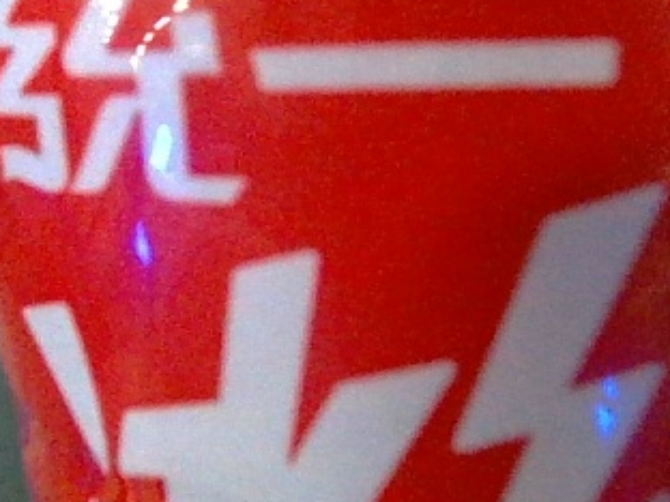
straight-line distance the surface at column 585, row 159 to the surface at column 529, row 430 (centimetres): 2.6
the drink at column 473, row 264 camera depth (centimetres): 8.2
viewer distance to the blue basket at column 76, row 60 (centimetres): Not found.
